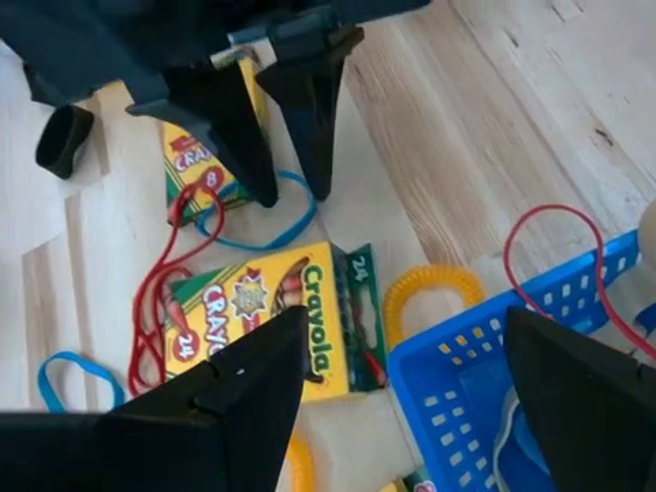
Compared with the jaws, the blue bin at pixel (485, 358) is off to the right.
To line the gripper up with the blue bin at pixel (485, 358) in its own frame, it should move 4.3 centimeters right and 5.8 centimeters down.
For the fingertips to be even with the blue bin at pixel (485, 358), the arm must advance 7.1 centimeters.
